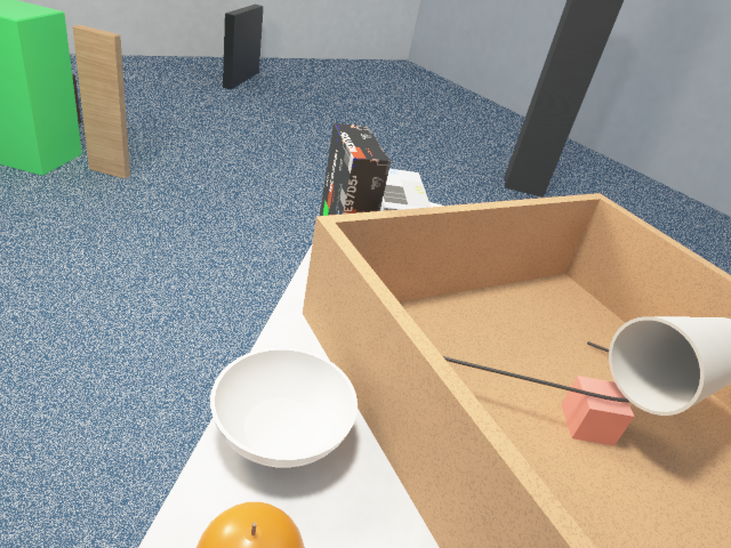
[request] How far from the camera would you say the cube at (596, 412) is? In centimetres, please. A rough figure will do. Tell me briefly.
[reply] The cube at (596, 412) sits about 48 cm away.
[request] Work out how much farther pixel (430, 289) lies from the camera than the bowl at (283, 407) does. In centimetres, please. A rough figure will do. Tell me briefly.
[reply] Something like 17 cm.
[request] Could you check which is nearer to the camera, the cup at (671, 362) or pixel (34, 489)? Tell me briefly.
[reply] the cup at (671, 362)
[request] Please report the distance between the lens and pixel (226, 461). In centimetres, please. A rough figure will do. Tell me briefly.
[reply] 42 cm, roughly.
